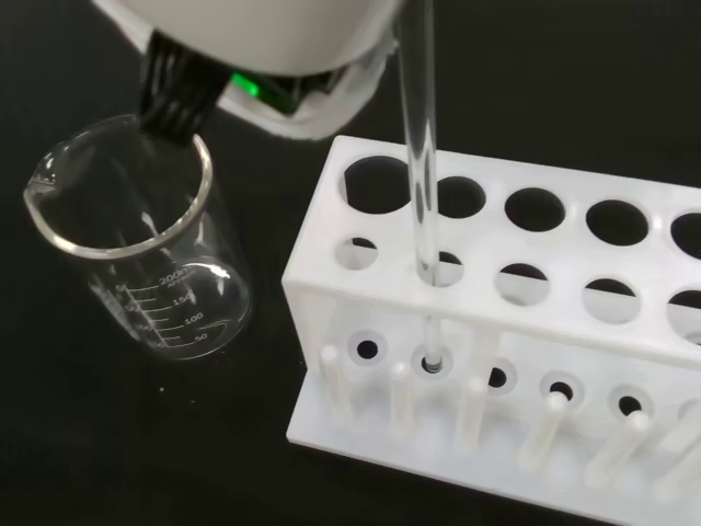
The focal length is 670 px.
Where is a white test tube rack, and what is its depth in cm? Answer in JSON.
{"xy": [516, 319], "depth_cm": 22.0}
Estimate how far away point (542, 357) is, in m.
0.300
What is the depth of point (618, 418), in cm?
28.4
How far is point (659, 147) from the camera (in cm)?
36.3
